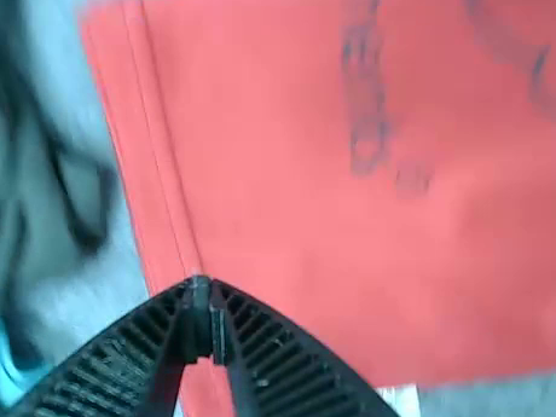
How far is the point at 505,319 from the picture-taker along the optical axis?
208 mm

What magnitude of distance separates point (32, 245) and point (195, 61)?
0.277 ft

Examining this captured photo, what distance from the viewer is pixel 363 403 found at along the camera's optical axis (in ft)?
0.29

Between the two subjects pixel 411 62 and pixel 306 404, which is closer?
pixel 306 404

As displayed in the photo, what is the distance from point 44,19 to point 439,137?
0.14m

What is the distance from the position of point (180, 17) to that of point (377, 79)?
0.224 ft

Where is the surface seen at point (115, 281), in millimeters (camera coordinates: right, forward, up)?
(-61, 203, -27)

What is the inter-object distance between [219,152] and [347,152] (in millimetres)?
44

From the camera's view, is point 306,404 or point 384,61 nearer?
point 306,404

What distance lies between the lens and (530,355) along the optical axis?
0.695ft

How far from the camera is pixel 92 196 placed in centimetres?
18.5

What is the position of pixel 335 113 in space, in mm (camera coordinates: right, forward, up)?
(19, 188, 32)

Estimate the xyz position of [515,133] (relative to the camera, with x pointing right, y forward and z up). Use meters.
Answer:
(0.079, 0.191, 0.025)

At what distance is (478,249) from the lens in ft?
0.66

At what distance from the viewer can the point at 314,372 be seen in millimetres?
95

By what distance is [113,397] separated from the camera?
0.09 metres

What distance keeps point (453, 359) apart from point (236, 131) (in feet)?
0.38

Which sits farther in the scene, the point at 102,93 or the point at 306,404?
the point at 102,93

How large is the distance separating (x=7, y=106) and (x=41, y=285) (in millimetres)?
65

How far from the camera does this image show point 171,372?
0.351ft

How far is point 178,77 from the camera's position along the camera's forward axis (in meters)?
0.18
